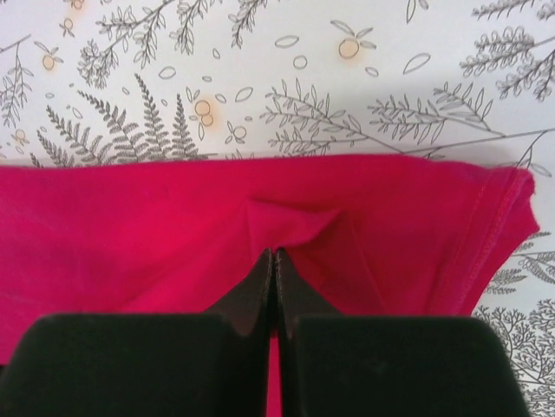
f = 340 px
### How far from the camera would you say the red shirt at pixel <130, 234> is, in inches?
8.4 in.

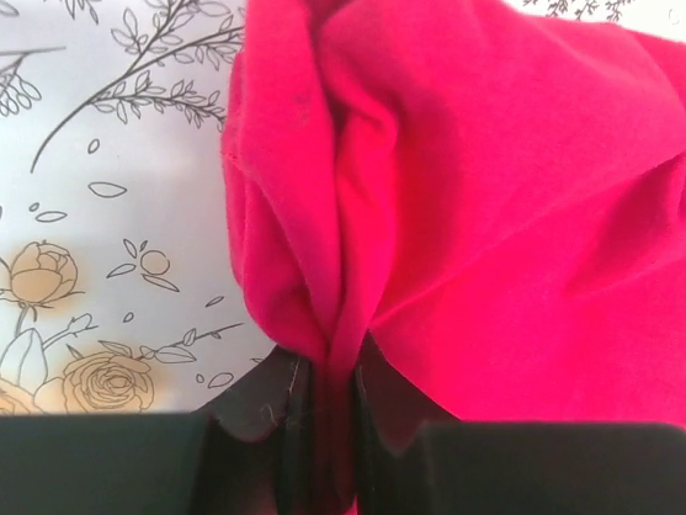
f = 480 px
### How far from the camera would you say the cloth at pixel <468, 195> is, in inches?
4.8 in.

